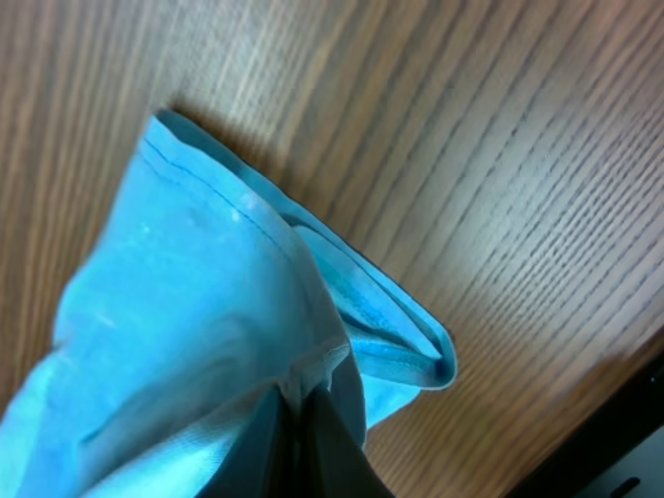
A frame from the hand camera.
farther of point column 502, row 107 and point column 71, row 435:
Point column 71, row 435
